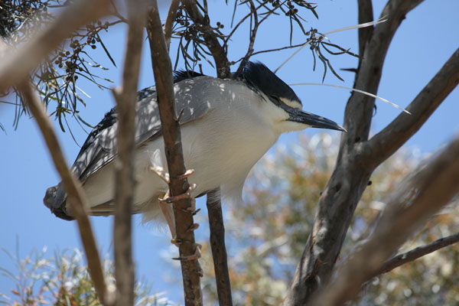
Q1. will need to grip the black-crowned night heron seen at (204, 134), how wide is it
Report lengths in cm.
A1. around 15.6 centimeters

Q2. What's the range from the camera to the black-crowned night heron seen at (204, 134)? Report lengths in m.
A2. around 0.945 meters

